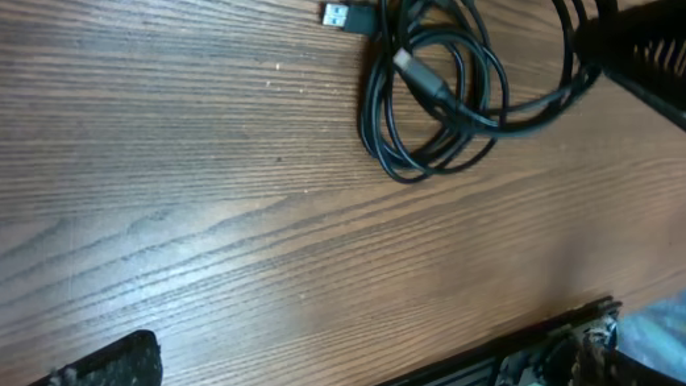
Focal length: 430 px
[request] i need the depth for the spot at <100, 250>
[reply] About 9.3in from the camera.
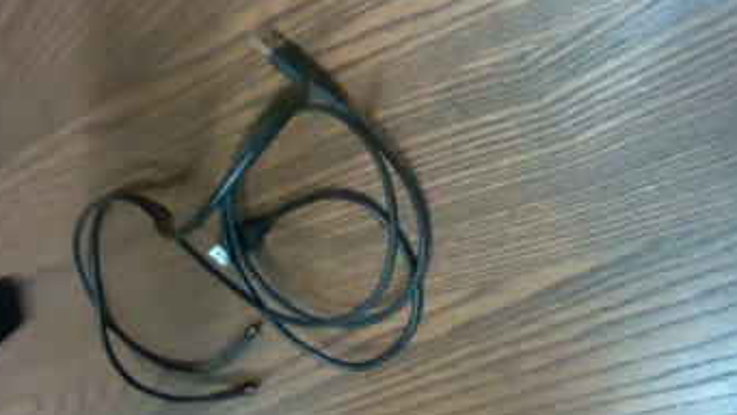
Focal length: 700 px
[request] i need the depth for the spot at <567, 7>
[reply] About 10.4in from the camera.
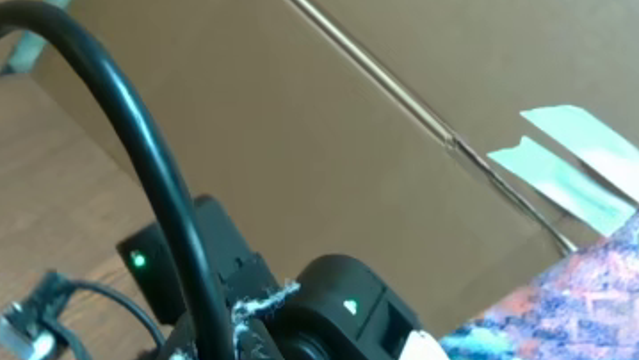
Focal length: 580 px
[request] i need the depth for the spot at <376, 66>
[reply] About 32.7in from the camera.
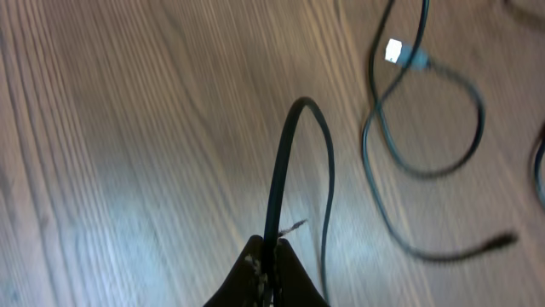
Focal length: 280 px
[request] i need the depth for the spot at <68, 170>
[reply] About 10.8in from the camera.
